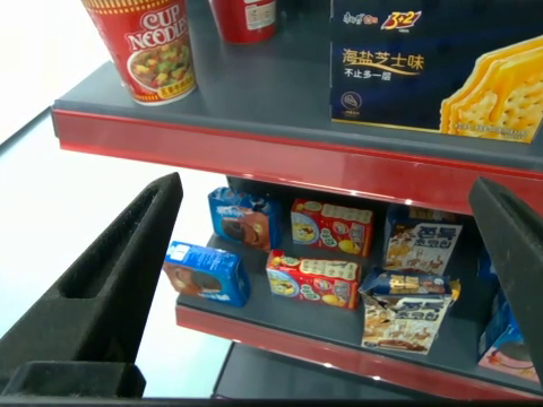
Could you tell me how far apart the spot at (351, 267) and the spot at (477, 68) really are?

approx 38.5 centimeters

How much distance separates the camera from the spot at (233, 131)?

Estimated at 33.7 centimeters.

Please estimate how far the spot at (477, 94) lies from the spot at (233, 131).

Roughly 20.0 centimeters.

What distance separates the spot at (299, 19) from the camera?

47.1 centimeters or so.

Can you tell if the spot at (351, 267) is closer to the camera than the spot at (477, 68)?

Nope.

Give me the range from the camera to the spot at (319, 262).

Approximately 59.6 centimeters.

the depth at the spot at (477, 94)?

I'd estimate 26.5 centimeters.

From the spot at (153, 137), how far is the spot at (299, 19)?

My estimate is 24.7 centimeters.

